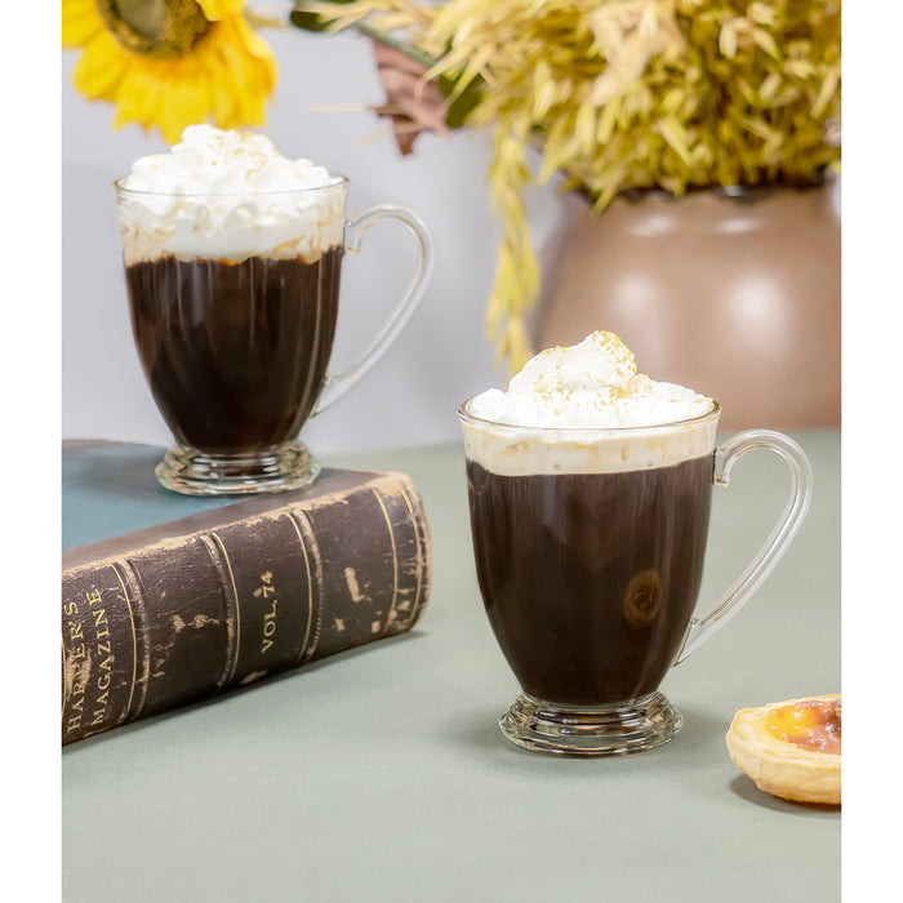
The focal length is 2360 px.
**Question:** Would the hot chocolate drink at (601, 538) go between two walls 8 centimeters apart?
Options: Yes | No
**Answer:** No

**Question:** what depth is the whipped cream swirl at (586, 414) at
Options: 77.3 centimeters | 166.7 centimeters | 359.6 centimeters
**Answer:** 77.3 centimeters

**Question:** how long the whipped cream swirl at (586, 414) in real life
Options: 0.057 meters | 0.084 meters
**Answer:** 0.084 meters

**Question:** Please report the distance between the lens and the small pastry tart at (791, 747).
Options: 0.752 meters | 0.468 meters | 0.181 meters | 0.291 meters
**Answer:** 0.752 meters

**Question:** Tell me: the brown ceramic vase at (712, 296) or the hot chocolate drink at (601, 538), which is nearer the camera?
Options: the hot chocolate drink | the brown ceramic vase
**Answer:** the hot chocolate drink

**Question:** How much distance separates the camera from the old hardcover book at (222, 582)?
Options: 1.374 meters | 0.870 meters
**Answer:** 0.870 meters

